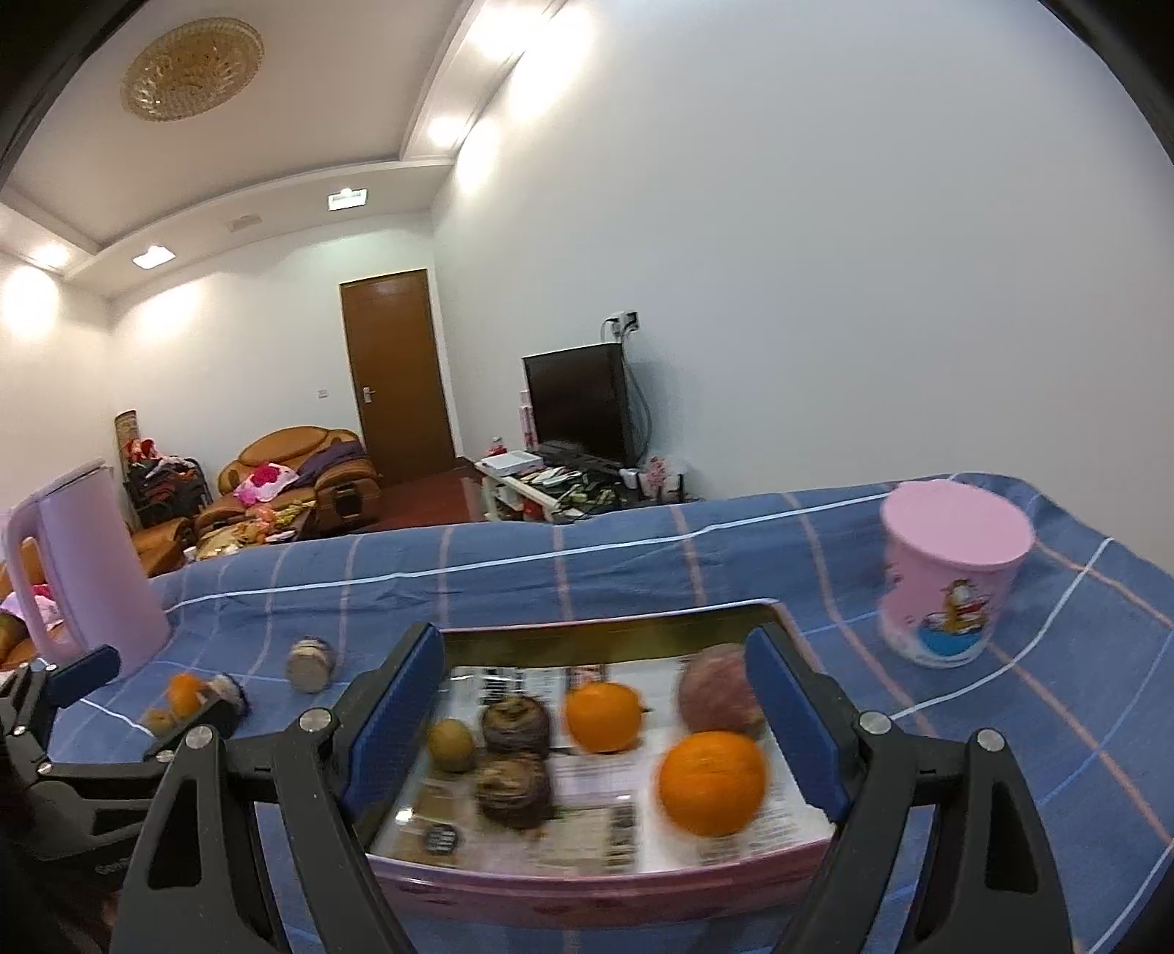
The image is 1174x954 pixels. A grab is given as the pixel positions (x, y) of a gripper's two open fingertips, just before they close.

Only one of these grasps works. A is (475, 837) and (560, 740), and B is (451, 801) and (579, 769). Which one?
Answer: B

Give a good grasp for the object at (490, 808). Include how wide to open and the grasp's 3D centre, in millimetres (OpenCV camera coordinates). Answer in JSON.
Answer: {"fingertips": [[470, 787], [574, 781]], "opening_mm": 50, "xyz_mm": [-33, 130, 179]}

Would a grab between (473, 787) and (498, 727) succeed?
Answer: No

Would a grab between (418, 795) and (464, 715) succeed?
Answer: Yes

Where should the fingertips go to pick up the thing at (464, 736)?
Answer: [[426, 798], [466, 715]]

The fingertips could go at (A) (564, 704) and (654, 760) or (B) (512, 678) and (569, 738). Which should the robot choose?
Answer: A

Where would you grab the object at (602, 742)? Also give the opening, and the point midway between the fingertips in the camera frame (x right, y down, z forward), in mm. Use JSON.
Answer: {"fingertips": [[558, 718], [663, 726]], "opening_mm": 55, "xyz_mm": [9, 111, 212]}

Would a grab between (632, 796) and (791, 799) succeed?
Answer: Yes

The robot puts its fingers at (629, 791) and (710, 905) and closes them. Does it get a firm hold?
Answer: No

